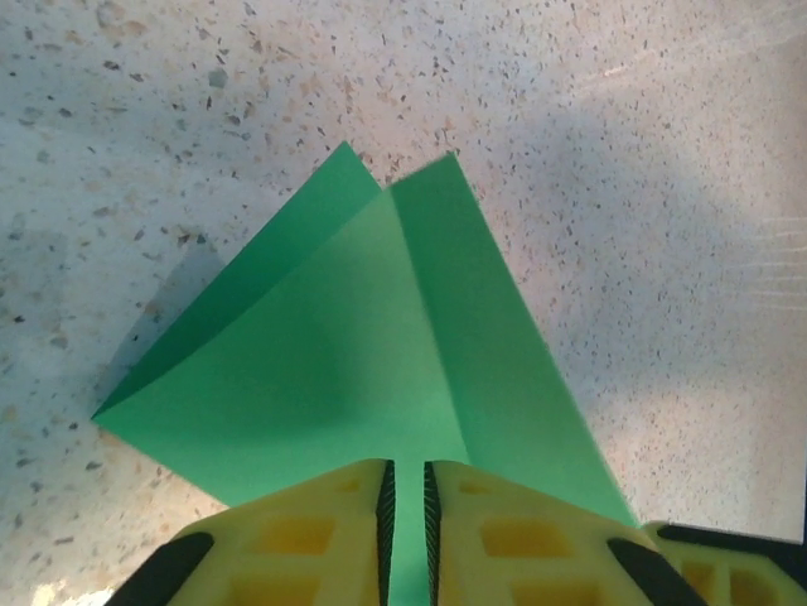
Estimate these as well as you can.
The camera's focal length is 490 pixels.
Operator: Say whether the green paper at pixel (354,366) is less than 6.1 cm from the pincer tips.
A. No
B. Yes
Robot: B. Yes
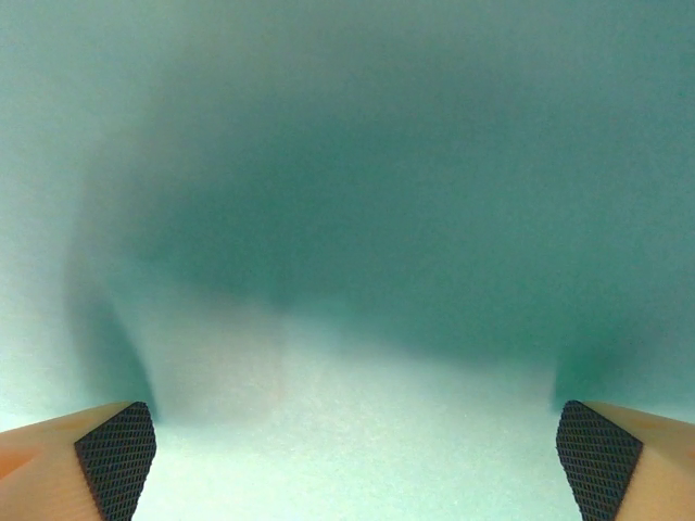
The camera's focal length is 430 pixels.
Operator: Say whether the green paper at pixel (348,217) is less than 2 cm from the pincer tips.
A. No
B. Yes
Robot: A. No
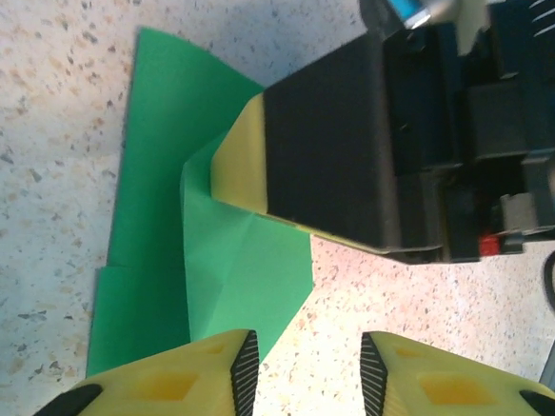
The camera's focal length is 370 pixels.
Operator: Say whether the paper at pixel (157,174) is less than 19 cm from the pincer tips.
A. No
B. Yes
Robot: B. Yes
